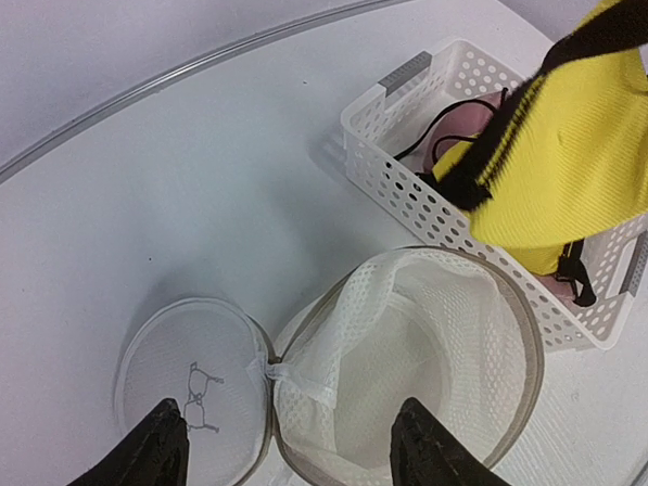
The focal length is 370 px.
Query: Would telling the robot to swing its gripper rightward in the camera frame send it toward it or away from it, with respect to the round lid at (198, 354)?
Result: away from it
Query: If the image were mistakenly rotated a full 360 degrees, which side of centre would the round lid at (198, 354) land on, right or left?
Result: left
